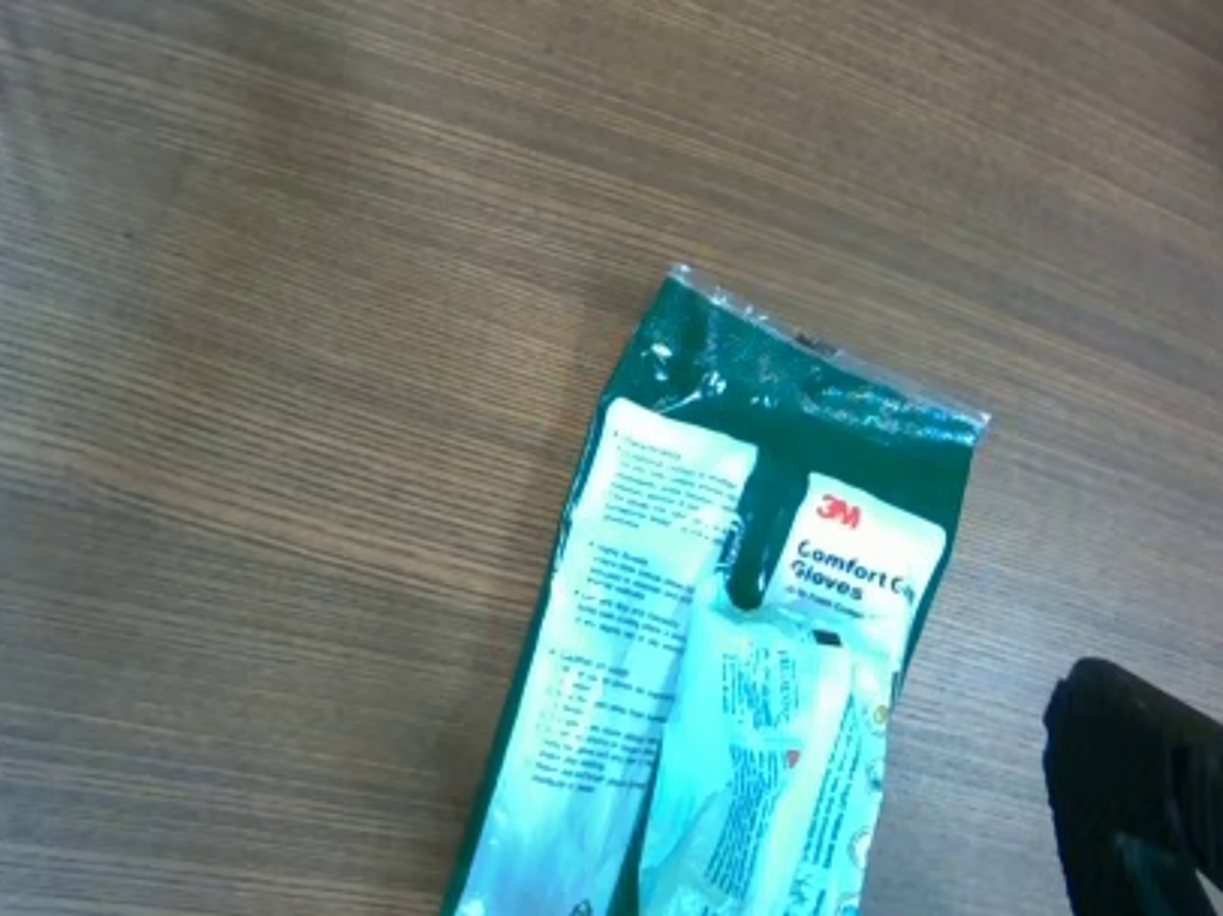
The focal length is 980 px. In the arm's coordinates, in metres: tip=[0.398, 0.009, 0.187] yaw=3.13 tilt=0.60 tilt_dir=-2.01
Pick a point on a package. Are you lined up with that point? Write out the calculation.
Package: pixel (772, 468)
Going straight down, the gripper lands at: (349, 542)
Offset right in the image ≈ 0.132 m
Offset up in the image ≈ 0.024 m
Image right, in the arm's axes = (cos(yaw), sin(yaw)) = (cos(3.13), sin(3.13)) = (-1.000, 0.012)
Image up, in the arm's axes = (-sin(yaw), cos(yaw)) = (-0.012, -1.000)
Move = offset right × image right + offset up × image up = 0.132 × (-1.000, 0.012) + 0.024 × (-0.012, -1.000) = (-0.132, -0.022) m
Target = tip + move = (0.398, 0.009) + (-0.132, -0.022) = (0.266, -0.013) m
Length of the move = √((-0.132)² + (-0.022)²) = 0.134 m
Lined up (within 0.02 m)? 0.134 ≥ 0.02, so no
